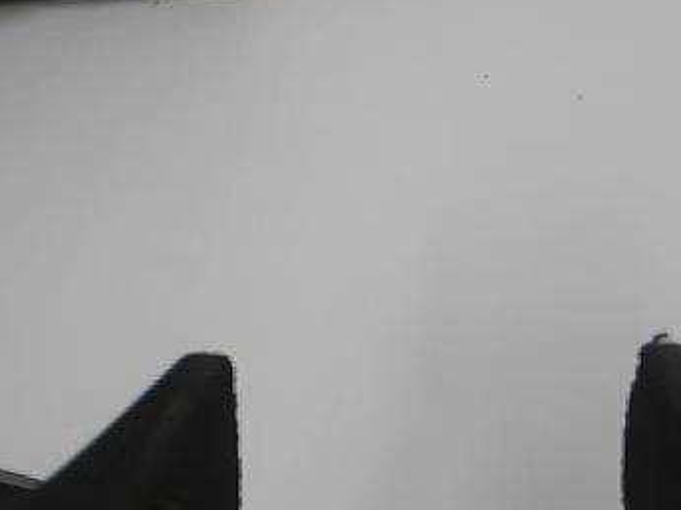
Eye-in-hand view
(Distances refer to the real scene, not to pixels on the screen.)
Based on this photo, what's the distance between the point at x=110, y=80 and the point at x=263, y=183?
84 mm.
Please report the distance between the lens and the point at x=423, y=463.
318 mm.
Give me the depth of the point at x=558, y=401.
327 mm.
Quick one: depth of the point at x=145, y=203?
378 mm.
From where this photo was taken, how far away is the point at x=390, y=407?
329 mm.
